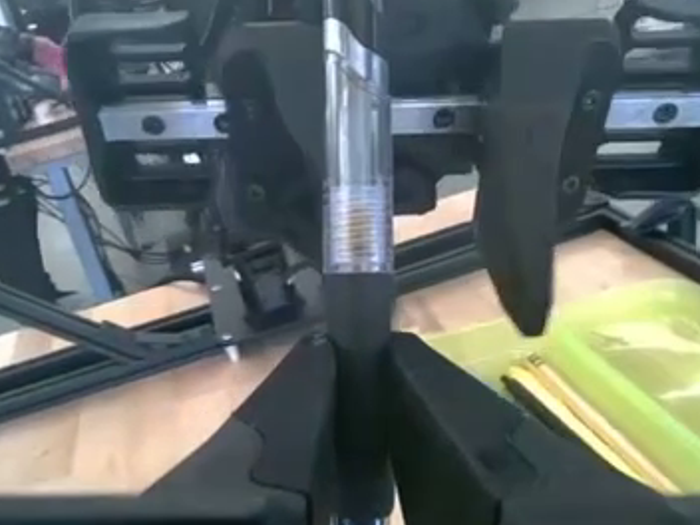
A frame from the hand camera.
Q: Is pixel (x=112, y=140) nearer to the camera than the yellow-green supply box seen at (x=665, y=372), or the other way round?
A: pixel (x=112, y=140)
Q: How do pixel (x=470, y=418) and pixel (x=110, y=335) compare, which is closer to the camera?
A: pixel (x=470, y=418)
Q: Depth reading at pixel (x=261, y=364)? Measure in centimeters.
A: ~60.9 cm
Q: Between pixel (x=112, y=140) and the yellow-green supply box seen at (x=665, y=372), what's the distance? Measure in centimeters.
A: ~46.3 cm
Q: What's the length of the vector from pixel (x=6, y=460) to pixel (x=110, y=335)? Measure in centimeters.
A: ~14.0 cm
